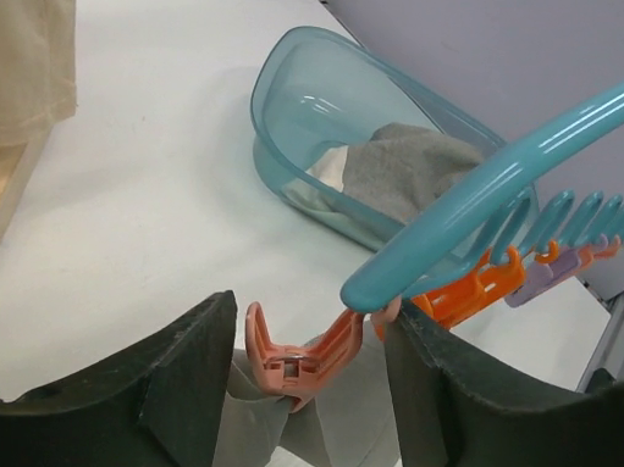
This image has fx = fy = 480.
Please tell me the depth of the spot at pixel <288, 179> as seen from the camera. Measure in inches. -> 17.5 inches
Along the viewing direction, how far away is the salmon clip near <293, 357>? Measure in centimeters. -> 14.5 centimeters
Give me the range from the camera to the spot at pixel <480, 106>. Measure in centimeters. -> 78.7 centimeters
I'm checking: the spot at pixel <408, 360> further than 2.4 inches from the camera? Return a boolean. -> True
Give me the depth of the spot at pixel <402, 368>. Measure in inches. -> 4.2 inches
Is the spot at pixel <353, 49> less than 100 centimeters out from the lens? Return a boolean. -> True
